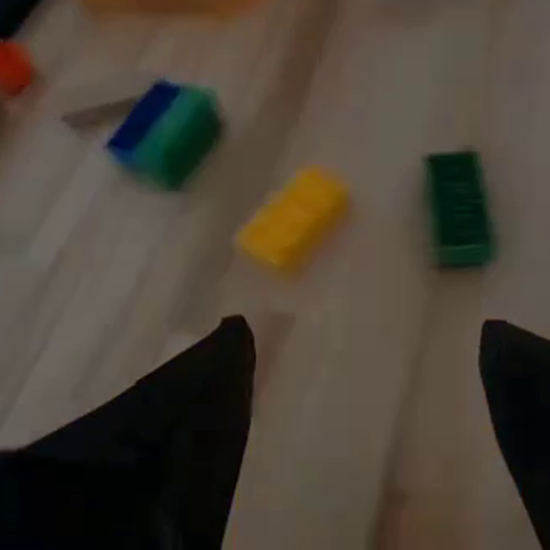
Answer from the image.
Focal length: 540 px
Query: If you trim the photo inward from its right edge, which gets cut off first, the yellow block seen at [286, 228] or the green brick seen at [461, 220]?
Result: the green brick
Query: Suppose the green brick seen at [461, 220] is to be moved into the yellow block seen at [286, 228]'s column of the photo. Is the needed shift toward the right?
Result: no
